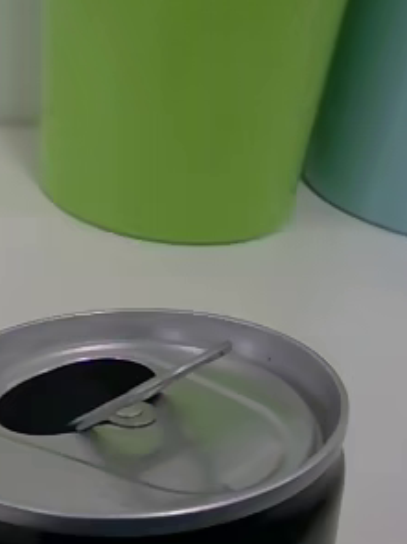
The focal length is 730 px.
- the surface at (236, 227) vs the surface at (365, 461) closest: The surface at (365, 461).
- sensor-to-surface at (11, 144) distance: 470 mm.
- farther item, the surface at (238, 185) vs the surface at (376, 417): The surface at (238, 185).
